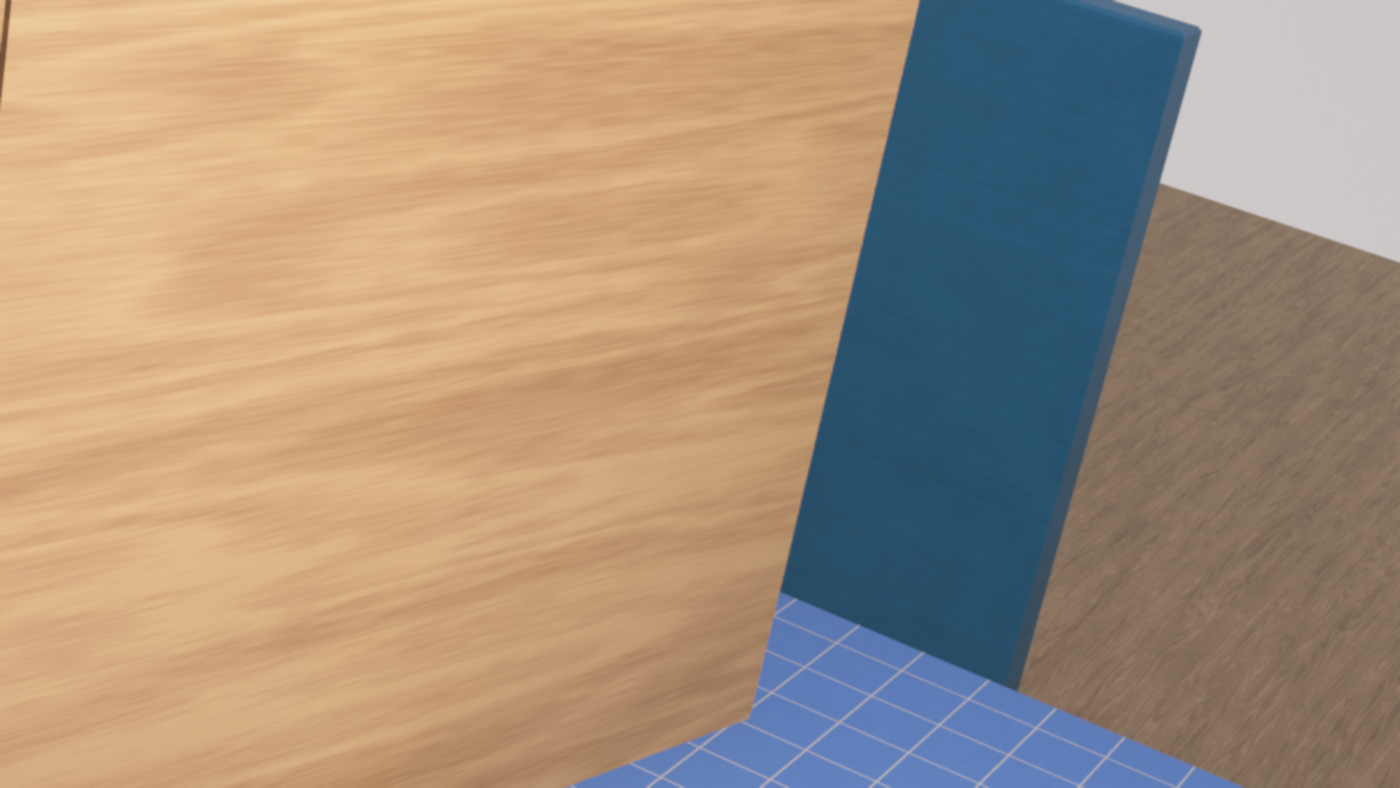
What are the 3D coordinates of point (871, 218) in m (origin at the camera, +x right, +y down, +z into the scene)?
(0.164, -0.168, 2.467)

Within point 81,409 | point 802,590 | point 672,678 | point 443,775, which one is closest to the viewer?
point 81,409

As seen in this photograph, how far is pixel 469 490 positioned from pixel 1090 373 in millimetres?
1340

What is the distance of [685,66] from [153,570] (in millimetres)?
323

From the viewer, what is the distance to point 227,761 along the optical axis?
1097 mm

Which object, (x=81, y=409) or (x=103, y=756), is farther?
(x=103, y=756)

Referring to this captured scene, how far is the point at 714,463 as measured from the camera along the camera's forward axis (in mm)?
1277

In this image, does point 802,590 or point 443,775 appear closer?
point 443,775

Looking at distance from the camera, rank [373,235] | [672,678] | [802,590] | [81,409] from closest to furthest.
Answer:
[81,409], [373,235], [672,678], [802,590]

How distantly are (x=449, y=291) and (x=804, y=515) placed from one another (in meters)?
1.523

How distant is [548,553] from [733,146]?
0.683 feet

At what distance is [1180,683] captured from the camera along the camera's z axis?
11.205 ft

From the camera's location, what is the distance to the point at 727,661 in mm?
1358

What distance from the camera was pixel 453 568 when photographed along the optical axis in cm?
115.8

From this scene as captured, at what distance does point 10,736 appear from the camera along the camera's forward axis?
3.275ft

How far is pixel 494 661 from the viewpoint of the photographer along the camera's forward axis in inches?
47.56

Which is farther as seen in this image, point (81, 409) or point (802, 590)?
point (802, 590)

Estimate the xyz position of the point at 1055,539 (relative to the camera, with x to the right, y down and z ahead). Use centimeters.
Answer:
(34.4, 14.1, 249.8)

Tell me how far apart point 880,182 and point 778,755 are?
116.4cm

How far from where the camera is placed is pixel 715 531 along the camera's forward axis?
1.301m

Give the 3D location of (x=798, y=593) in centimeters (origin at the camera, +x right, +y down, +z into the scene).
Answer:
(10.0, 20.2, 260.8)

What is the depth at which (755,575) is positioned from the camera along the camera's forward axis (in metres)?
1.345

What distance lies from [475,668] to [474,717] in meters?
0.029
